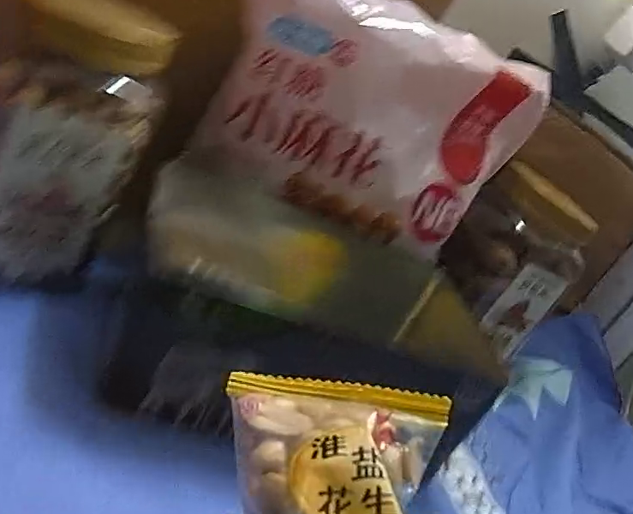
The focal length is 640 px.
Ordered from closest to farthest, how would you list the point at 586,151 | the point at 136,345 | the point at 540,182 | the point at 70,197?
the point at 136,345
the point at 70,197
the point at 540,182
the point at 586,151

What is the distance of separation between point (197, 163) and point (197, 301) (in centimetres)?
14.5

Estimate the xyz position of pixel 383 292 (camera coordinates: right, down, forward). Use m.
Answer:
(0.036, 0.019, 0.344)

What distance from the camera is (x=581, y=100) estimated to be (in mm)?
529

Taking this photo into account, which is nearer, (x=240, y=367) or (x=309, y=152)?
(x=240, y=367)

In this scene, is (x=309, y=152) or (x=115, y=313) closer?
(x=115, y=313)

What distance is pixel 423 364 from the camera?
306mm

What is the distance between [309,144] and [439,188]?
0.322 feet

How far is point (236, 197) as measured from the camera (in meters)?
0.366

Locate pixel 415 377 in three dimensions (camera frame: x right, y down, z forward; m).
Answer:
(0.049, 0.059, 0.308)

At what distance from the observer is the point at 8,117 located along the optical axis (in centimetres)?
27.4

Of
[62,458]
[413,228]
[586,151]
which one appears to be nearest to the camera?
[62,458]

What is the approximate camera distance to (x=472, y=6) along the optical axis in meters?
0.444

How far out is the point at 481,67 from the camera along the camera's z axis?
40.7 centimetres

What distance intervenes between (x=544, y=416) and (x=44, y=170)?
419 mm

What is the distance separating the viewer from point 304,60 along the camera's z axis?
36.1cm

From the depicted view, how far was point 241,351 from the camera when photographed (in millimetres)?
281

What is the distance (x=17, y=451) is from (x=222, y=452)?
0.103 meters

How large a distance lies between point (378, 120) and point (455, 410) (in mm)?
179

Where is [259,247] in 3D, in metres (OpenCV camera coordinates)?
(-0.028, -0.005, 0.319)

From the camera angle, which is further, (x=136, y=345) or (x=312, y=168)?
(x=312, y=168)

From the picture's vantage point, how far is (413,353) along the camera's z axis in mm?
301

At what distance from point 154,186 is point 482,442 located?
0.910 feet
